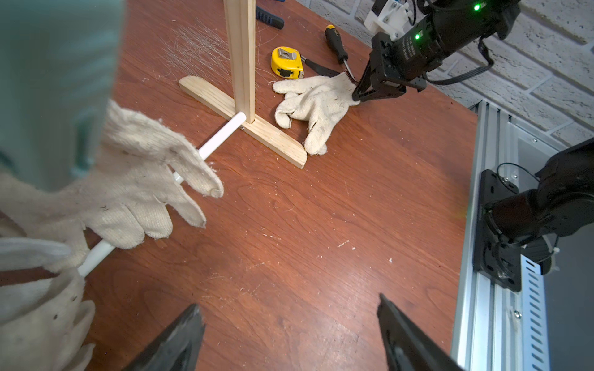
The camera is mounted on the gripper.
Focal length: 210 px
please estimate depth for point 499,98
495mm
Going by depth from the camera, is point 457,151 the nearer one relative to point 272,302?
No
Which is further into the scene, point 275,73 or point 436,88?
Point 436,88
